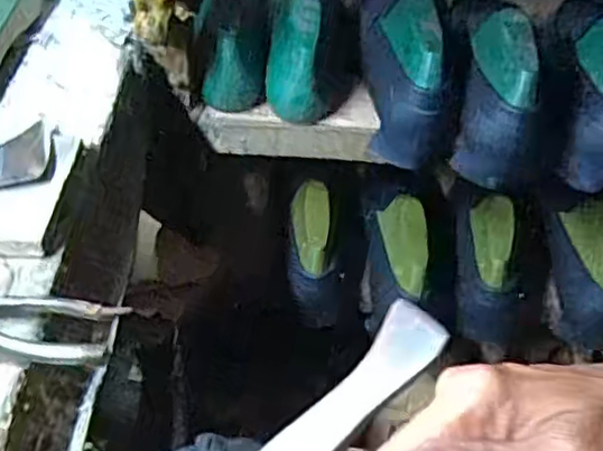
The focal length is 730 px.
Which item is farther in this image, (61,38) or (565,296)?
(565,296)

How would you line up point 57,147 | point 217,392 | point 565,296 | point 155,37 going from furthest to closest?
point 217,392 > point 565,296 > point 155,37 > point 57,147

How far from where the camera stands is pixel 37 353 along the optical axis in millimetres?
418

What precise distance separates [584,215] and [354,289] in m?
0.29

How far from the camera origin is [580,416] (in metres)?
0.30

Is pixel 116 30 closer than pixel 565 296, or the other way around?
pixel 116 30

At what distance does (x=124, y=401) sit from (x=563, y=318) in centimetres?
58.9

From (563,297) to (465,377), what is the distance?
652 millimetres

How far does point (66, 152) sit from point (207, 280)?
0.27 metres

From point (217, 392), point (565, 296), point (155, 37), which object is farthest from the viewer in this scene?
point (217, 392)

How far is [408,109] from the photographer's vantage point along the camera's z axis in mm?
684

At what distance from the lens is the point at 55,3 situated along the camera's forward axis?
67.1 centimetres

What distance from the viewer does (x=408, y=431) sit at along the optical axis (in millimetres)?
322

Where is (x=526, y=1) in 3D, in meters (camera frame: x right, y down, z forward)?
(0.263, -0.265, 0.887)

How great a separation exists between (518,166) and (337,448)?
0.47 metres

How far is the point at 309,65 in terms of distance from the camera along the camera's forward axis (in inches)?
26.27

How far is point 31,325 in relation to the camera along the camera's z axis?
45.0 centimetres

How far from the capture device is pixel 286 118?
723 mm

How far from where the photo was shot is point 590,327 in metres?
0.94

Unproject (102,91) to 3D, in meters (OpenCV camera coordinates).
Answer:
(-0.165, -0.112, 0.596)

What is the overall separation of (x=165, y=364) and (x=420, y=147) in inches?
20.88

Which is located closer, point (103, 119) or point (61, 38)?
point (103, 119)

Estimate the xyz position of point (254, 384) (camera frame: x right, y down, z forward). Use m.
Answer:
(-0.065, 0.219, 1.020)
